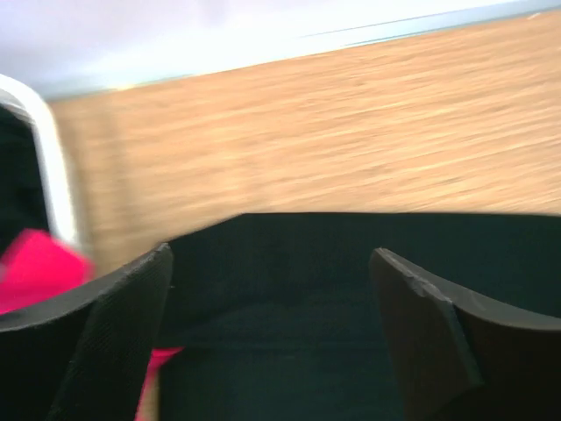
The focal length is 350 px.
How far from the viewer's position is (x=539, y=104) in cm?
41.5

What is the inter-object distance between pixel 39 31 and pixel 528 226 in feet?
1.794

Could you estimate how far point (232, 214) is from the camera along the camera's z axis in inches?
14.18

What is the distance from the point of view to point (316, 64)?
0.410 meters

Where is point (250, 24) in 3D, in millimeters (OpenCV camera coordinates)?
(-36, -218, 396)

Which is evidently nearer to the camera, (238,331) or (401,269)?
(401,269)

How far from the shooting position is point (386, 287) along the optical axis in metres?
0.133

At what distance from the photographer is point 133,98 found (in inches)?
15.21

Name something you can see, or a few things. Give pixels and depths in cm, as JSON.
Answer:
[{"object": "magenta cloth", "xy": [36, 271], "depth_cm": 23.5}]

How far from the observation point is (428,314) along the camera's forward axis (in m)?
0.098

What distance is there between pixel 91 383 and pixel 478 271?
1.224 feet

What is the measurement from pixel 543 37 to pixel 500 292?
34.0 cm

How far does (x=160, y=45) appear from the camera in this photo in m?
0.391

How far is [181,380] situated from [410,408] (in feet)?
0.855

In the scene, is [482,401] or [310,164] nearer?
[482,401]

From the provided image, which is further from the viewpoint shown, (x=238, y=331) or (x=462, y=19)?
(x=462, y=19)

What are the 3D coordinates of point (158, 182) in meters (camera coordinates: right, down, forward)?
(-0.131, -0.031, 0.364)

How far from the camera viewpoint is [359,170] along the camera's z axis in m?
0.380
